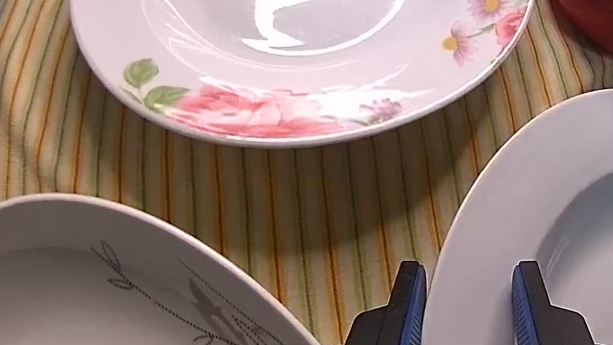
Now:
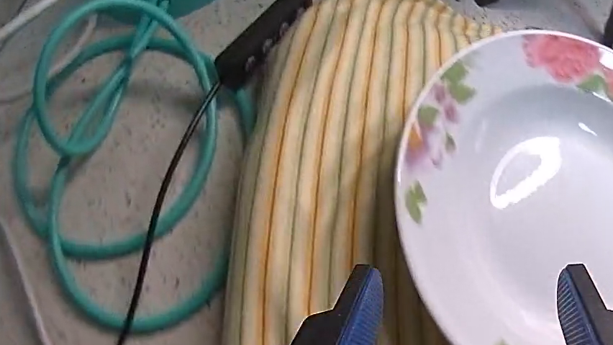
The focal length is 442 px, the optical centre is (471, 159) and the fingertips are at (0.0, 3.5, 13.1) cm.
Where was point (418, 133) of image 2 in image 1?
out of view
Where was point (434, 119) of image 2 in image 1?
out of view
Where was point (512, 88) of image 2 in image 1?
out of view
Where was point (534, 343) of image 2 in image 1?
[193, 67]
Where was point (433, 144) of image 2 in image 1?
out of view
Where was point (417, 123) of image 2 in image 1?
out of view
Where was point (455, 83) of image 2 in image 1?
out of view
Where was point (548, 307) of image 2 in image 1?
[245, 43]
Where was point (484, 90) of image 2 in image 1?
out of view
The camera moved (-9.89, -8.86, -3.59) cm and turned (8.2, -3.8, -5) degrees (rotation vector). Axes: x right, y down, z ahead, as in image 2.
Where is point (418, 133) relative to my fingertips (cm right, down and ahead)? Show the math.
In image 1: out of view, so can't triangulate
Estimated depth ≈ 16.6 cm
Right of the camera = (x - centre x) · depth / focal length = (418 - 471) · 16.6 / 442 = -2.0 cm
Down from the camera = (y - centre y) · depth / focal length = (133 - 159) · 16.6 / 442 = -1.0 cm
From the fingertips = (right, down, depth) - fingertips = (-2.0, -1.0, 16.6) - (0.0, 3.5, 13.1) = (-2.0, -4.5, 3.5) cm
If I closed now, would that point be between the fingertips? no
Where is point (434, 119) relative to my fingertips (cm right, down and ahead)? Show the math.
In image 1: out of view, so can't triangulate
Estimated depth ≈ 17.5 cm
Right of the camera = (x - centre x) · depth / focal length = (434 - 471) · 17.5 / 442 = -1.5 cm
Down from the camera = (y - centre y) · depth / focal length = (119 - 159) · 17.5 / 442 = -1.6 cm
From the fingertips = (right, down, depth) - fingertips = (-1.5, -1.6, 17.5) - (0.0, 3.5, 13.1) = (-1.5, -5.1, 4.4) cm
If I closed now, would that point be between the fingertips? no
